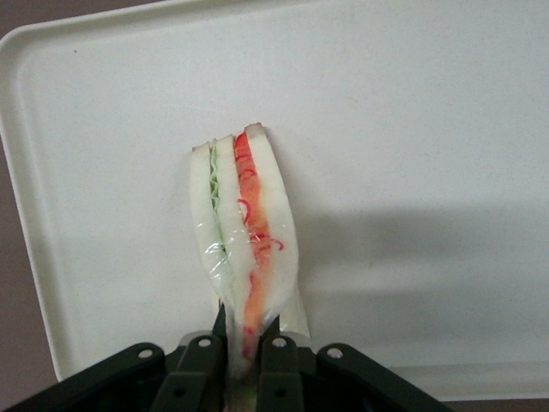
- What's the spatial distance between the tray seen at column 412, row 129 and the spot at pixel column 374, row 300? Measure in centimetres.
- about 11.2 centimetres
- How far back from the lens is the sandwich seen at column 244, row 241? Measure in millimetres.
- about 148 millimetres
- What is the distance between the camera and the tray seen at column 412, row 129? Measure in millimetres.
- about 203 millimetres
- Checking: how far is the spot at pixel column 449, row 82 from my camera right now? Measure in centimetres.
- about 19.7 centimetres
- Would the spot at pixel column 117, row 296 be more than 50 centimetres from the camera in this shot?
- no
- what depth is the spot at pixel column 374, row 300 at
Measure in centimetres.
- about 21.9 centimetres
